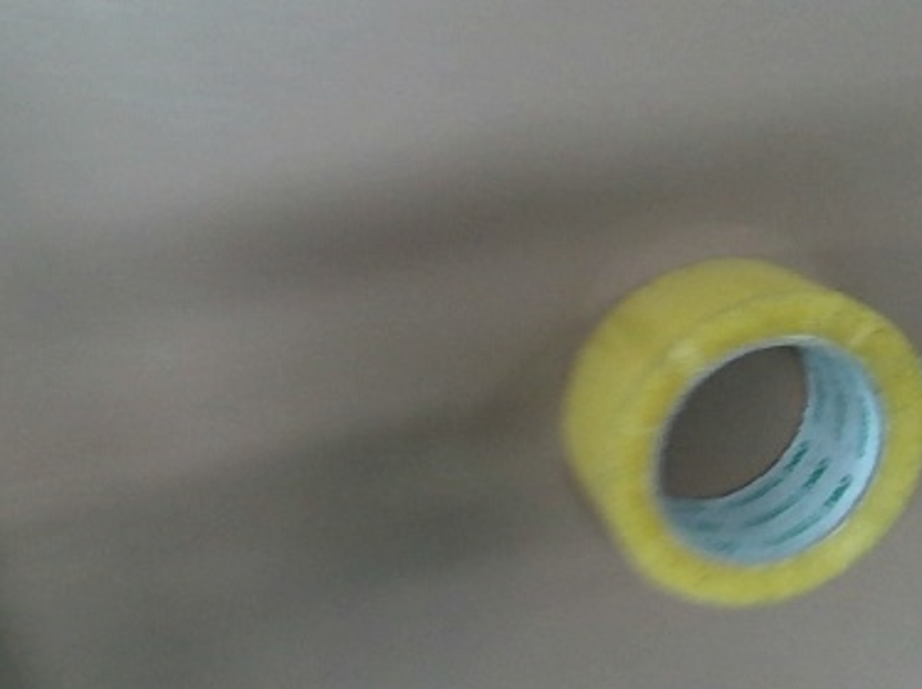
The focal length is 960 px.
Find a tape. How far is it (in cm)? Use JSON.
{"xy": [765, 542], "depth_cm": 33.8}
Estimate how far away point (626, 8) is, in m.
0.291
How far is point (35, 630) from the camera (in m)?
0.341
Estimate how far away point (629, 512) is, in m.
0.314
